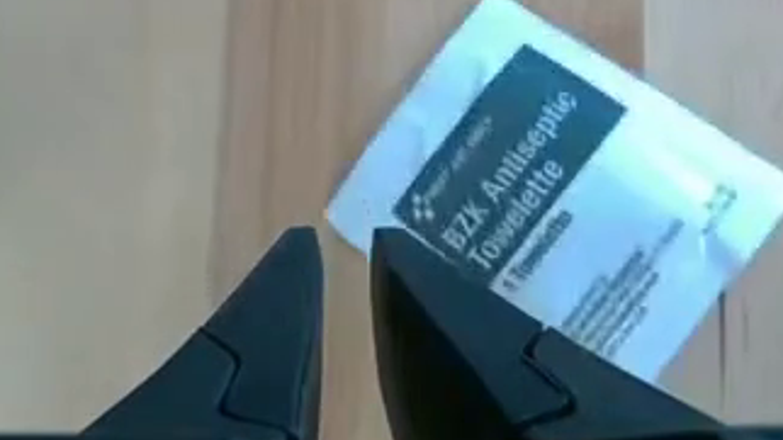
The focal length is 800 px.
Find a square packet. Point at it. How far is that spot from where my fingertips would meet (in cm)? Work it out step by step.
Where the fingertips would meet: at (363, 271), depth ≈ 10.9 cm
Square packet: at (589, 200), depth ≈ 12.6 cm
Forward = object depth - fingertip depth = 12.6 - 10.9 = 1.7 cm
Right of the fingertips ≈ 3.8 cm
Down from the fingertips ≈ -0.8 cm
Straight-line distance = sqrt(forward^2 + right^2 + down^2) = sqrt(1.7^2 + 3.8^2 + (-0.8)^2) = 4.2 cm
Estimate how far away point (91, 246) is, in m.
0.153
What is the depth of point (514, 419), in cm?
6.1
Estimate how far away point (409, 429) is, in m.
0.089
